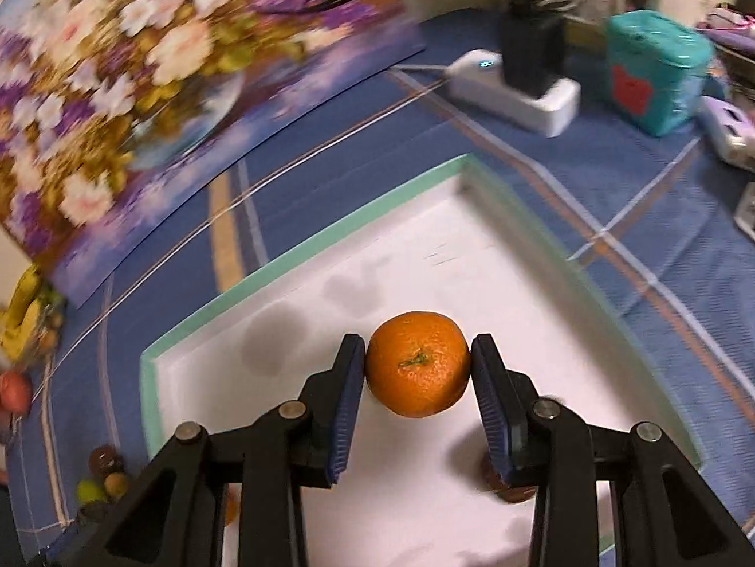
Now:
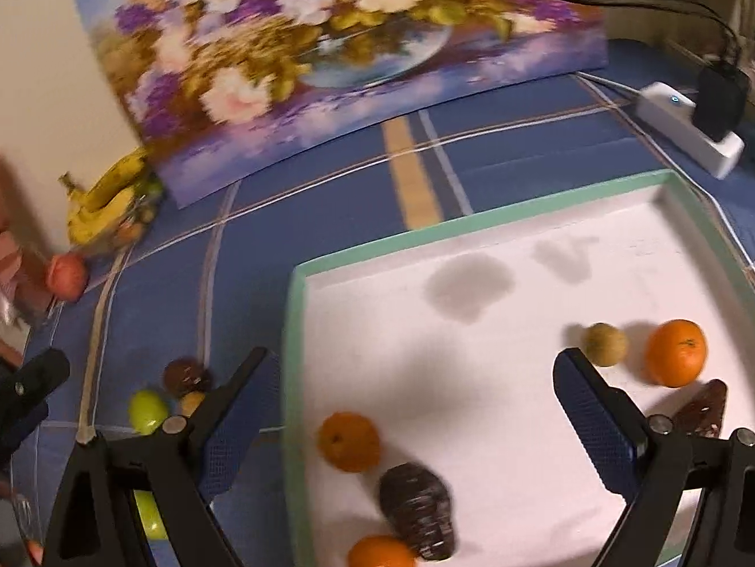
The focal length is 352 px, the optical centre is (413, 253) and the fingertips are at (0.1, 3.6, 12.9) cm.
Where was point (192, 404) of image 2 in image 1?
[113, 484]
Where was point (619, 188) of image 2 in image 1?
[408, 193]
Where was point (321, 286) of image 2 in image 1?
[168, 365]
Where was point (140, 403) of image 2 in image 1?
[82, 491]
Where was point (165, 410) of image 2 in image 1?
[101, 492]
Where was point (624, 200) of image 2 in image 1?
[420, 203]
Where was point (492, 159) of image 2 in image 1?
[296, 195]
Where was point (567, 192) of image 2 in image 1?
[350, 216]
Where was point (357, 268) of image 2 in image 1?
[189, 342]
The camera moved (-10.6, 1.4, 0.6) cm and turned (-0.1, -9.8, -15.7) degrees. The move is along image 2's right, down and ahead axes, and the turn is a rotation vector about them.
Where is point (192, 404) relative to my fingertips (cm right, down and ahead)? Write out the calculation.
In image 1: (113, 484)
Lens distortion: too large to triangulate
Depth by eye ≈ 20.6 cm
Right of the camera ≈ -16.4 cm
Down from the camera ≈ 11.1 cm
Offset = (right, down, depth) − fingertips = (-16.4, 11.1, 20.6) − (0.1, 3.6, 12.9) = (-16.5, 7.5, 7.7) cm
Would closing now pinch that exact spot? no
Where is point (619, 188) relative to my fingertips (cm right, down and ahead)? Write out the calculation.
In image 1: (408, 193)
Lens distortion: too large to triangulate
Depth by eye ≈ 21.8 cm
Right of the camera ≈ 14.7 cm
Down from the camera ≈ -4.6 cm
Offset = (right, down, depth) − fingertips = (14.7, -4.6, 21.8) − (0.1, 3.6, 12.9) = (14.6, -8.2, 8.9) cm
Would closing now pinch that exact spot? no
